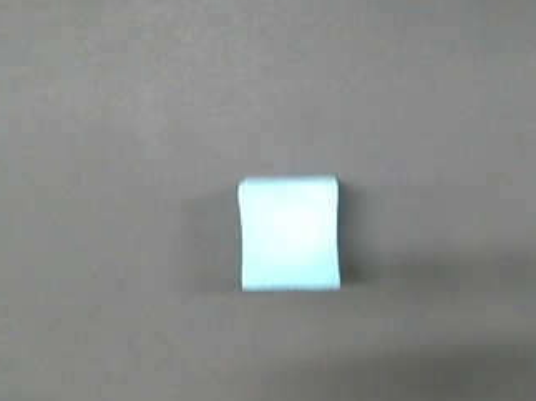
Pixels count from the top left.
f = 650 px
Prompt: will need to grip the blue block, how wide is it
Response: 2.1 inches

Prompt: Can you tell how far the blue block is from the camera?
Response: 14.7 inches

